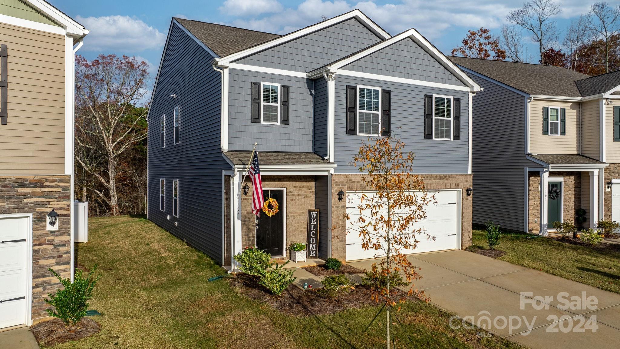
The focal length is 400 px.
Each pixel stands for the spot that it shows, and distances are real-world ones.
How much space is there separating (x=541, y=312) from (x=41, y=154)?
10297 millimetres

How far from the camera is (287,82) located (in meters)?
12.4

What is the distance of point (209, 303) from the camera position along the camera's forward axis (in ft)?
28.0

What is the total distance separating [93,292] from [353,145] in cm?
797

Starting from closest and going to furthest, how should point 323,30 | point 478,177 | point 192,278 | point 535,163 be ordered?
point 192,278
point 323,30
point 535,163
point 478,177

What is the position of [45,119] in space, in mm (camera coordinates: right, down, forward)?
(-5059, -1050, 7660)

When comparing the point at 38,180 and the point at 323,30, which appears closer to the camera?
the point at 38,180

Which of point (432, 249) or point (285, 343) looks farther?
point (432, 249)

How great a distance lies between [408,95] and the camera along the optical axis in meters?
13.3

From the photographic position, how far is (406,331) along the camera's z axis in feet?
23.2

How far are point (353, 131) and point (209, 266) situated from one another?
586 cm

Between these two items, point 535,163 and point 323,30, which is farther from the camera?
point 535,163

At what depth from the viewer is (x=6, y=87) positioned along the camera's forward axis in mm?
7281

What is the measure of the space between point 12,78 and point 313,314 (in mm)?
7166

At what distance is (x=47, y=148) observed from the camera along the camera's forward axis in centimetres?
767

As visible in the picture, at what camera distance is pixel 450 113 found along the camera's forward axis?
46.2ft

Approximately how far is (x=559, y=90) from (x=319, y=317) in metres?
16.4

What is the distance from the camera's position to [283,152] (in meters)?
12.3

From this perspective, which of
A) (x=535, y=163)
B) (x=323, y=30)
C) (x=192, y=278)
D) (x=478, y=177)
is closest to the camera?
(x=192, y=278)

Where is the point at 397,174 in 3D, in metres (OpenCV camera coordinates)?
(1.35, 0.00, 6.14)

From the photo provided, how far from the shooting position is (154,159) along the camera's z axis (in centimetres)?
2011

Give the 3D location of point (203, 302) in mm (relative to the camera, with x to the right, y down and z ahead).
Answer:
(-2293, 2753, 8617)

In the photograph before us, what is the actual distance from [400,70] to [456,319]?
829 cm
